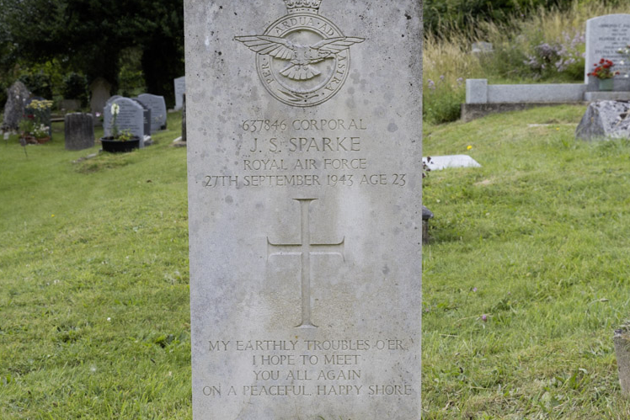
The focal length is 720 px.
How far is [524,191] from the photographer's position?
8.18 metres

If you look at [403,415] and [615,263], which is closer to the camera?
[403,415]

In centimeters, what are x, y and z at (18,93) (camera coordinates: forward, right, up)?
(2251, -930, 364)

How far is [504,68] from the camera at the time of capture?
17.5 meters

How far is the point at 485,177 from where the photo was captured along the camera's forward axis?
907cm

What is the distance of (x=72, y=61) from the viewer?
2743 centimetres

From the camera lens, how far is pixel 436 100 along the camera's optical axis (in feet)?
50.9

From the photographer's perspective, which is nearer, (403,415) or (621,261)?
(403,415)

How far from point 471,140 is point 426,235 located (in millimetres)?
5736

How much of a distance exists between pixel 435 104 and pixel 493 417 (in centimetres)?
1246

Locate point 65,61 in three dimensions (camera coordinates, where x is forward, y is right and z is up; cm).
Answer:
(2907, -1009, 602)

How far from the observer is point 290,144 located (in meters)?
3.15

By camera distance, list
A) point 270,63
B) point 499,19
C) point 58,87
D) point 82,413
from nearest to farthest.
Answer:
1. point 270,63
2. point 82,413
3. point 499,19
4. point 58,87

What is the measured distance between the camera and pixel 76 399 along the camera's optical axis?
154 inches

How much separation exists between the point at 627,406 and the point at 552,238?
336 centimetres

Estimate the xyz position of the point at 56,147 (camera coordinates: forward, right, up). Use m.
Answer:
(19.58, -7.03, 1.70)

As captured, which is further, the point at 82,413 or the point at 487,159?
the point at 487,159

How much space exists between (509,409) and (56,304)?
11.8 feet

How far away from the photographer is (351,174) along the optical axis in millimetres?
3161

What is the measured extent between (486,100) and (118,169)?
7.40 m

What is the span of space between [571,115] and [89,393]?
1067 cm

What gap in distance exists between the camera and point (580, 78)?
16223 millimetres

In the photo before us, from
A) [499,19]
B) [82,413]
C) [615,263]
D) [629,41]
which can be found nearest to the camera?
[82,413]
